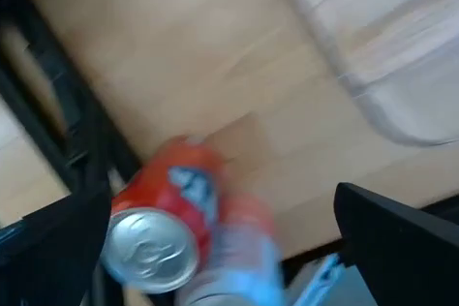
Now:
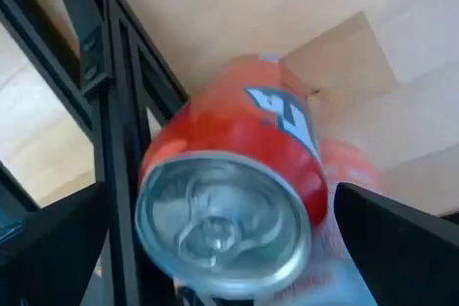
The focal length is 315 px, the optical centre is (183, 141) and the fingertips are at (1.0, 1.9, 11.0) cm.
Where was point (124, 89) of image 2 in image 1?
[96, 161]
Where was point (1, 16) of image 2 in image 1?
[6, 104]
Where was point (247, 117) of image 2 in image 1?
[166, 188]
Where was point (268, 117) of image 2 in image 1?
[177, 189]
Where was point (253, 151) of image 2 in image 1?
[168, 208]
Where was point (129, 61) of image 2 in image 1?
[101, 142]
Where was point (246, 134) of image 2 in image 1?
[164, 198]
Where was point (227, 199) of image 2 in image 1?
[154, 234]
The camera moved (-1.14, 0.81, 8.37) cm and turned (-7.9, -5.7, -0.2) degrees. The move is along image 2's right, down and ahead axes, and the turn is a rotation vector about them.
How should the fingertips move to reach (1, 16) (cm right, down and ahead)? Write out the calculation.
In image 1: (6, 104)
Lens distortion: small
With the camera's turn undone = (6, 104) rotated by (7.9, 5.7, 0.2) degrees = (42, 61)
Disparity in y = 61 - 16 = 45 px
Pixels from centre = 61 - 141 = -80 px
Depth = (focal length * move down - pixels from centre * move ahead) / disparity = (315 * 0.81 - (-80) * 8.37) / 45 = (255.15 - (-669.6)) / 45 = 924.75 / 45 = 20.6 cm
Right of the camera ~ -12.1 cm
Down from the camera ~ -8.3 cm
Offset = (right, down, depth) - fingertips = (-12.1, -8.3, 20.6) - (1.0, 1.9, 11.0) = (-13.1, -10.2, 9.6) cm
Between the fingers? no
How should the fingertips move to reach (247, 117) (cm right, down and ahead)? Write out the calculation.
In image 1: (166, 188)
Lens distortion: small
With the camera's turn undone = (166, 188) rotated by (7.9, 5.7, 0.2) degrees = (197, 144)
Disparity in x = 197 - 247 = -50 px
Pixels from centre = 197 - 183 = 14 px
Depth = (focal length * move right - pixels from centre * move ahead) / disparity = (315 * (-1.14) - 14 * 8.37) / (-50) = (-359.1 - 117.18) / (-50) = -476.28 / (-50) = 9.5 cm
Right of the camera = (x - centre x) * depth / focal length = (247 - 183) * 9.5 / 315 = 1.9 cm
Down from the camera = (y - centre y) * depth / focal length = (117 - 141) * 9.5 / 315 = -0.7 cm
Offset = (right, down, depth) - fingertips = (1.9, -0.7, 9.5) - (1.0, 1.9, 11.0) = (0.9, -2.6, -1.5) cm
Between the fingers? no
